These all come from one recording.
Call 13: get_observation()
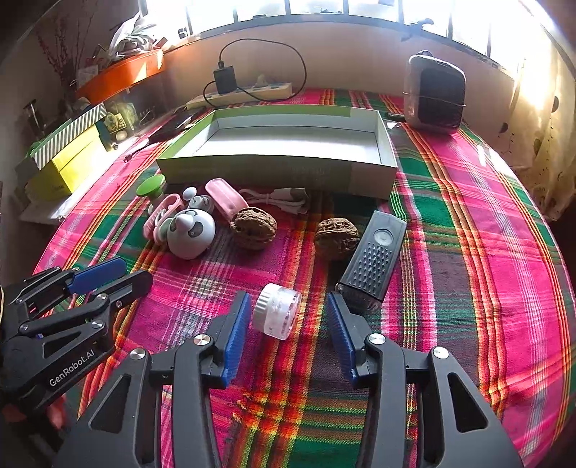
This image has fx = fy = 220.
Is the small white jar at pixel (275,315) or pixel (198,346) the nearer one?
pixel (198,346)
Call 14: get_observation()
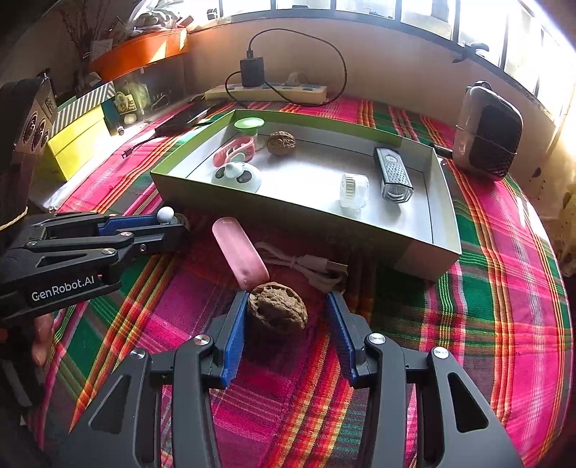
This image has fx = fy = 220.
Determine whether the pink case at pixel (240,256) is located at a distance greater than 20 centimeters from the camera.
nope
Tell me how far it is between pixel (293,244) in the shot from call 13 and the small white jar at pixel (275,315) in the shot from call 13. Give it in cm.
approx. 6.6 centimeters
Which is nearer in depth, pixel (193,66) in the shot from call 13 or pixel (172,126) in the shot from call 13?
pixel (172,126) in the shot from call 13
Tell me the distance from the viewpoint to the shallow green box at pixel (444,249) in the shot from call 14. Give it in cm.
approx. 10.6 centimeters
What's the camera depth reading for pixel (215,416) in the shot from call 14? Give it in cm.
approx. 8.5 centimeters
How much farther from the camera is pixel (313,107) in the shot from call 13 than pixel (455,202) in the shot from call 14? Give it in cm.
6.9 centimeters
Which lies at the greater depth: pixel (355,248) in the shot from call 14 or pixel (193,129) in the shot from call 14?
pixel (193,129) in the shot from call 14
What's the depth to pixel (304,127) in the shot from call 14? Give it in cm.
approx. 22.8 centimeters
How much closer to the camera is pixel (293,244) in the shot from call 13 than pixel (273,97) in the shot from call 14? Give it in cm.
20.2 centimeters
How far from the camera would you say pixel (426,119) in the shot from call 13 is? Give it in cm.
approx. 25.7 centimeters
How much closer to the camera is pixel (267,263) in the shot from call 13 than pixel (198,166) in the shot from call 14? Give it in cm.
6.4 centimeters
